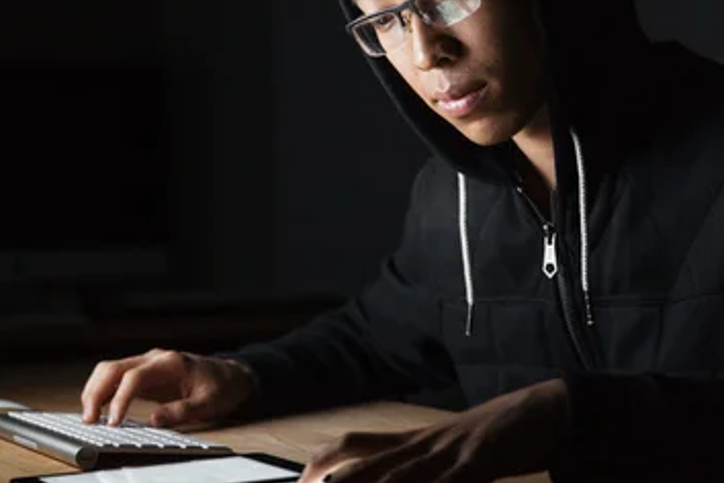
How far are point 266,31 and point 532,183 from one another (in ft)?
8.43

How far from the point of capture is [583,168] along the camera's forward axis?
2028 millimetres

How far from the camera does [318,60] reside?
15.0ft

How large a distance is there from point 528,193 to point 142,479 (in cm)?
73

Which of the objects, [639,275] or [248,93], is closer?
[639,275]

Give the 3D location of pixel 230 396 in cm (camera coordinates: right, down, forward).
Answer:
(-15, 18, 206)

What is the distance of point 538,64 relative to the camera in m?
2.02

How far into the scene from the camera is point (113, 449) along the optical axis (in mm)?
1737

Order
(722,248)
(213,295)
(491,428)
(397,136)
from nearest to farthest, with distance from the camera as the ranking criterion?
(491,428) → (722,248) → (213,295) → (397,136)

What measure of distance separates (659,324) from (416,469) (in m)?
0.63

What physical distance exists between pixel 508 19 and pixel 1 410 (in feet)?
2.38

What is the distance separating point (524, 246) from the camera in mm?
2126

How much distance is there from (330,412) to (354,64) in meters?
2.44

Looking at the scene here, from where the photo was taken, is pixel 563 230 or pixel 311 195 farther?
pixel 311 195

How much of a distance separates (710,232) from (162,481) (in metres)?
0.68

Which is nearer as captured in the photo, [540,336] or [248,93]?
[540,336]

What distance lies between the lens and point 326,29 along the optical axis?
4.55m

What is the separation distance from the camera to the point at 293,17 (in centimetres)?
461

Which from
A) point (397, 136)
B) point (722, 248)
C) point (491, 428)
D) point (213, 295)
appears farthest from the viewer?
point (397, 136)

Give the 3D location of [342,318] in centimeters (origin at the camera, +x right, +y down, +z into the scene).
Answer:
(-3, 10, 235)

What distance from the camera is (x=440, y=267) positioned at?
7.44 ft

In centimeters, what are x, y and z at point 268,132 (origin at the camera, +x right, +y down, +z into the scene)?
(-24, -29, 469)

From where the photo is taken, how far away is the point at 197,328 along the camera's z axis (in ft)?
11.0
